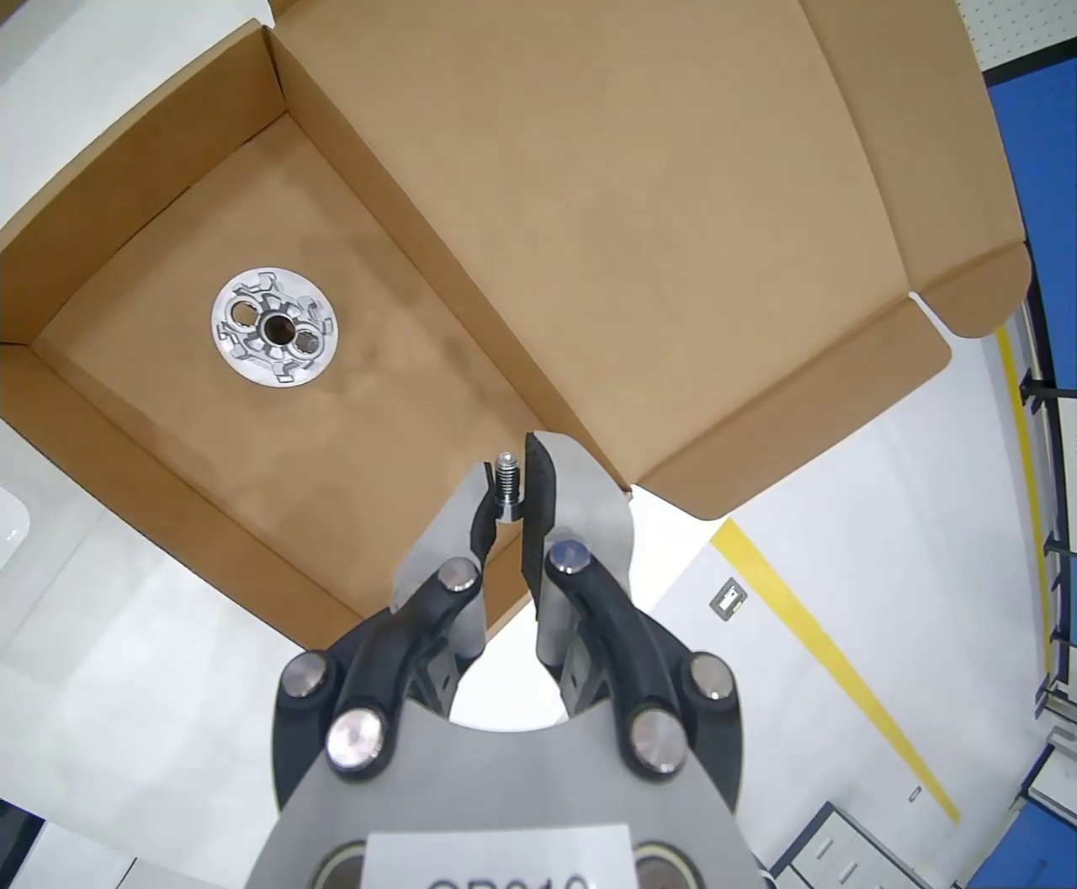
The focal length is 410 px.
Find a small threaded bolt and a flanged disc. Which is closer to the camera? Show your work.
Small threaded bolt: pixel (506, 485), depth ≈ 11.6 cm
Flanged disc: pixel (274, 327), depth ≈ 19.9 cm
Comparison: 11.6 < 19.9
Closer to the camera: small threaded bolt
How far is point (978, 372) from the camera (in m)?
1.377
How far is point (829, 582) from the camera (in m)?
1.283
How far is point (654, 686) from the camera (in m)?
0.062
